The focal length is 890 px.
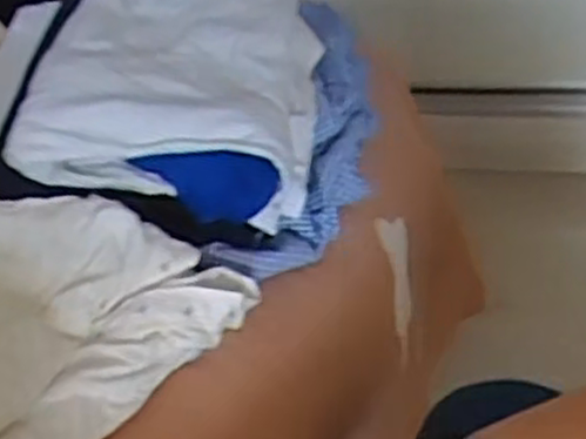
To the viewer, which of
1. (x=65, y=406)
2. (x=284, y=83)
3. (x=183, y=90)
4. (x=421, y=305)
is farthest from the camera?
(x=421, y=305)

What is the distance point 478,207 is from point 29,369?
1132mm

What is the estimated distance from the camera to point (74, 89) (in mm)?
536

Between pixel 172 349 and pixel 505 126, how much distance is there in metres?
1.12

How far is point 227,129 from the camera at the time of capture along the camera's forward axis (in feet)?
1.63

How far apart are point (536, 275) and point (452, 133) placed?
0.930 ft

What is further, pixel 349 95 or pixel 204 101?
pixel 349 95

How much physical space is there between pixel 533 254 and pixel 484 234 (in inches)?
3.89

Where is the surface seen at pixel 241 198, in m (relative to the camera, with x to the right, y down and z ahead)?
(-0.030, -0.012, 0.509)

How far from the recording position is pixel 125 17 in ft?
2.11

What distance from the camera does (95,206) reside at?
1.551 feet

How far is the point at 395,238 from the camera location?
66.6cm

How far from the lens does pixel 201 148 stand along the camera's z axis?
49.9 cm

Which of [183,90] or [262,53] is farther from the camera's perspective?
[262,53]

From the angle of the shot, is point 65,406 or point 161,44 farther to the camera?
point 161,44

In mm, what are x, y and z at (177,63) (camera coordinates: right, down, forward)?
(-75, -102, 579)

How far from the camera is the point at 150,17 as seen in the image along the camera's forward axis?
2.110 ft

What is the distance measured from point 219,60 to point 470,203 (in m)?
0.94

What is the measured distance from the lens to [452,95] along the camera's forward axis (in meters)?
1.47

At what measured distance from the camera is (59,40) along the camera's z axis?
600 mm

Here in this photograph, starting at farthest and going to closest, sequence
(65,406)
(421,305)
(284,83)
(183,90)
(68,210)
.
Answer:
(421,305), (284,83), (183,90), (68,210), (65,406)

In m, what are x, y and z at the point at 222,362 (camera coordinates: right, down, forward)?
(-0.037, 0.075, 0.464)

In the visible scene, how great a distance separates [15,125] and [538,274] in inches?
46.93
